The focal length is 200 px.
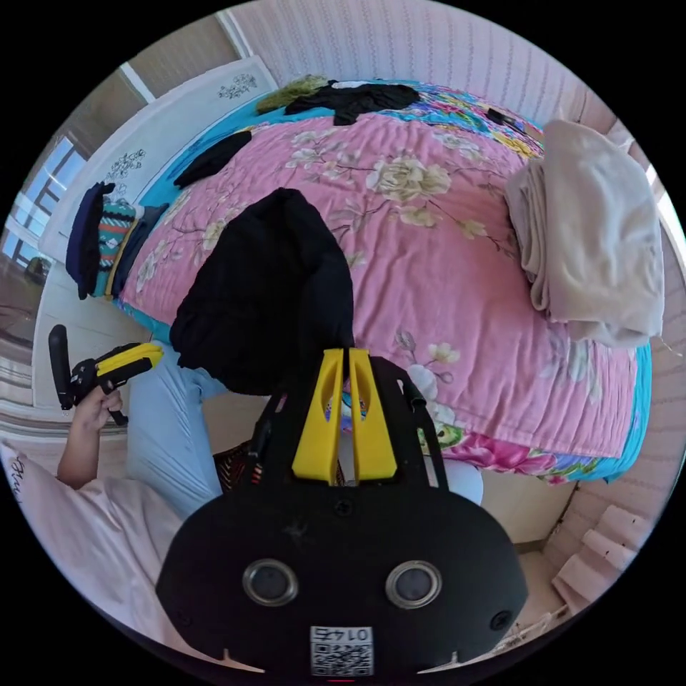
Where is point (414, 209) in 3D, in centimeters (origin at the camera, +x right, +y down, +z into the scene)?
(14.0, -28.0, 32.8)

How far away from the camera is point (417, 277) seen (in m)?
0.302

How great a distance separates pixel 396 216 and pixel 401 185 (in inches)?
4.81

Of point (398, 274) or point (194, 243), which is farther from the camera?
point (194, 243)

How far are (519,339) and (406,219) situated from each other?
0.978ft

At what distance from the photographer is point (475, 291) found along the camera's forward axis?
281 mm

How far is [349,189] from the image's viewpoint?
1.222ft

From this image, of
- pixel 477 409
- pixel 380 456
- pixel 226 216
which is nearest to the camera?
pixel 380 456

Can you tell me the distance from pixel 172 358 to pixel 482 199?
0.856 metres

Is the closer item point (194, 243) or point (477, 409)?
point (477, 409)

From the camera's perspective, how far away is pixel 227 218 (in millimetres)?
394

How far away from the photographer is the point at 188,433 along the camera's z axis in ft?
1.144

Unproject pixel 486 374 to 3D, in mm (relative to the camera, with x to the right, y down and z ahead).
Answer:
(220, 36, 262)

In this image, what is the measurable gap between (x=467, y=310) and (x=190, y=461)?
23.59 inches

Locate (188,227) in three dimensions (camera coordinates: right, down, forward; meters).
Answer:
(-0.464, -0.365, 0.420)

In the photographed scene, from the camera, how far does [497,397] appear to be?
256 millimetres

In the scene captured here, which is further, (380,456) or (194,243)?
(194,243)

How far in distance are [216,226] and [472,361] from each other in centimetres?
63.4

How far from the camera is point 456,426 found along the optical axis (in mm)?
277

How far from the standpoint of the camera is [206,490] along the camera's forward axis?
0.292 meters

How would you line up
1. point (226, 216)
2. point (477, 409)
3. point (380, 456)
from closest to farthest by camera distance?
point (380, 456)
point (477, 409)
point (226, 216)

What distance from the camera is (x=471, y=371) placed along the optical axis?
0.267 metres

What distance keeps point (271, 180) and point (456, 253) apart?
501 millimetres
